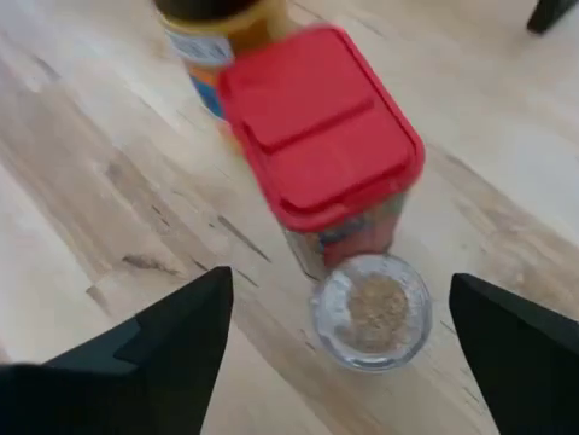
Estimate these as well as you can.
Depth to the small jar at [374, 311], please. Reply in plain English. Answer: The small jar at [374, 311] lies at roughly 117mm from the camera.
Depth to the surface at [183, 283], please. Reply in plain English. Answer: The surface at [183, 283] lies at roughly 190mm from the camera.
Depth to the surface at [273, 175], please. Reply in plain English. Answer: The surface at [273, 175] lies at roughly 113mm from the camera.
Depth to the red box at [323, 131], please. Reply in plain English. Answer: The red box at [323, 131] lies at roughly 115mm from the camera.
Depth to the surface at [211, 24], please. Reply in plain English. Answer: The surface at [211, 24] lies at roughly 124mm from the camera.
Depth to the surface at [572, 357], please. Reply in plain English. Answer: The surface at [572, 357] lies at roughly 62mm from the camera.
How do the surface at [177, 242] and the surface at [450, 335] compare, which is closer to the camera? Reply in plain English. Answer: The nearer to the camera, of the surface at [177, 242] and the surface at [450, 335], is the surface at [450, 335].
